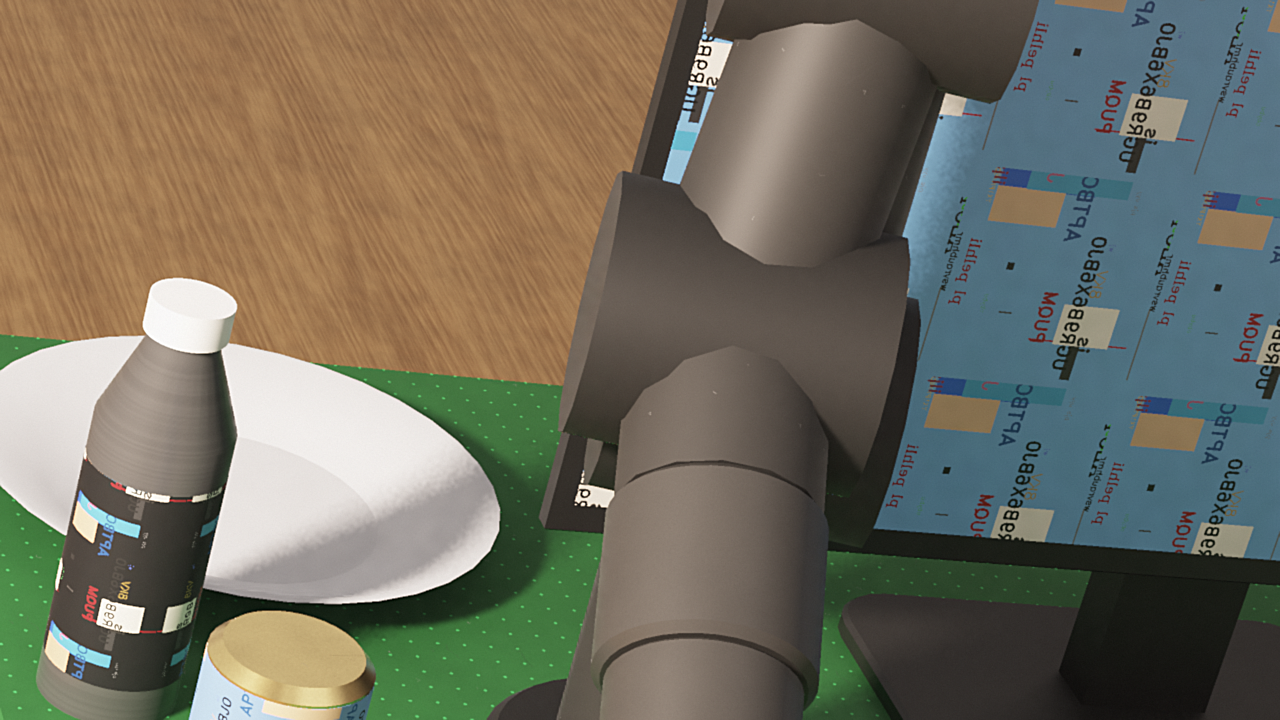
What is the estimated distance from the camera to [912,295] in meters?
1.557

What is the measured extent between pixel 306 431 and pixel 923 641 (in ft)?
0.863

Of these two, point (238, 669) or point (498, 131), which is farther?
point (498, 131)

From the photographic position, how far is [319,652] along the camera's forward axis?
1.321 meters

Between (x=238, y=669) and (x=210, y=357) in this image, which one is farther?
(x=210, y=357)

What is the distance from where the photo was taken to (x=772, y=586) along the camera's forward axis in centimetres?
130.2

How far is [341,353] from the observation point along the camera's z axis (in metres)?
3.496

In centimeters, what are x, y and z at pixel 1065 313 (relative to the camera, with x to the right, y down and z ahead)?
(15.7, -1.7, 158.0)

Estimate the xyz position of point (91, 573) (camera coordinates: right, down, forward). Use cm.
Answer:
(-19.1, 7.4, 148.8)

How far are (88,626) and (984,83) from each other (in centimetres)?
37.6

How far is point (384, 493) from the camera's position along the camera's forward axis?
67.11 inches

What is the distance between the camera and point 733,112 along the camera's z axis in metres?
1.361

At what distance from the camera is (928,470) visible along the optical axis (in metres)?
1.596

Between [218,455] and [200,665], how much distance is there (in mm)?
119

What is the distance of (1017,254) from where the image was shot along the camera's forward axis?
156.1cm

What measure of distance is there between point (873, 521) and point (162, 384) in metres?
0.248

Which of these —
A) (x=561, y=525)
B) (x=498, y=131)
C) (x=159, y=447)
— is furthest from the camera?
(x=498, y=131)

